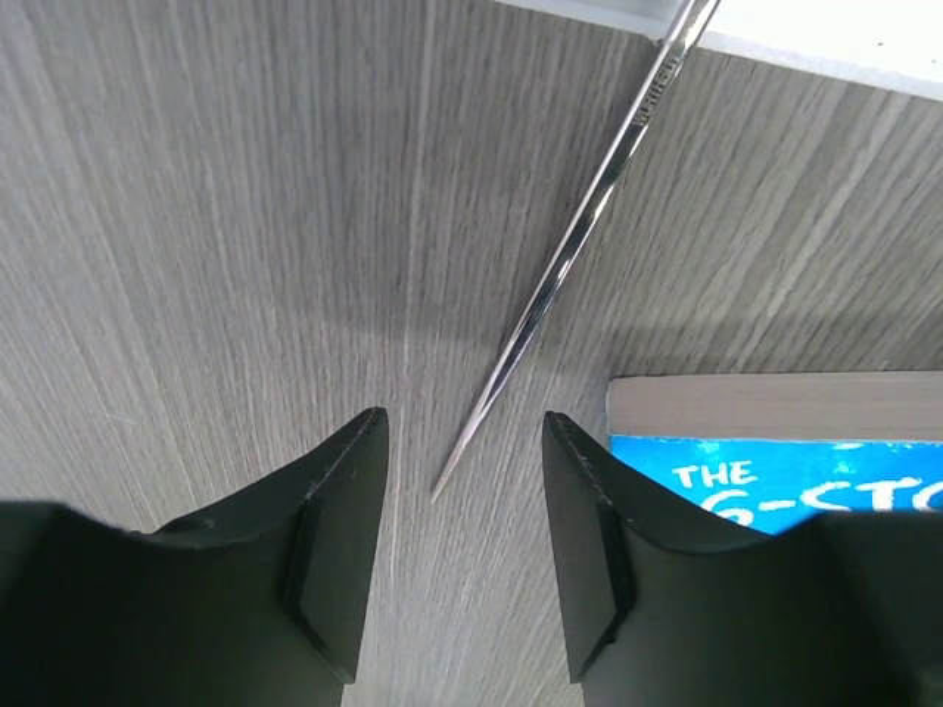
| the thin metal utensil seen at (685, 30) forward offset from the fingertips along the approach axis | 3.2 centimeters |
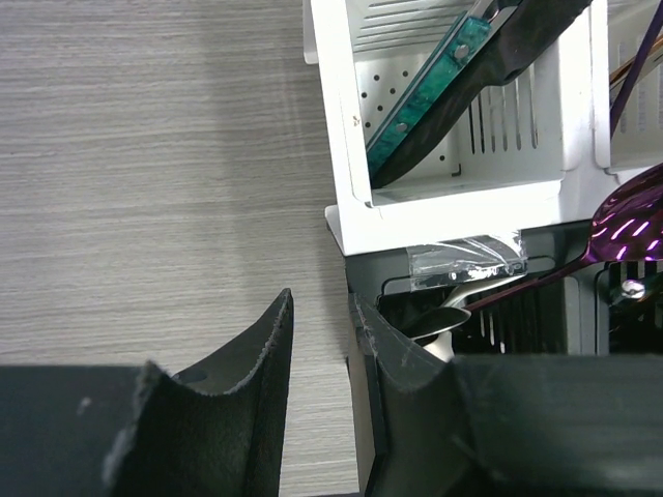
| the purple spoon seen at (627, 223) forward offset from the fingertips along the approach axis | 1.2 centimeters |
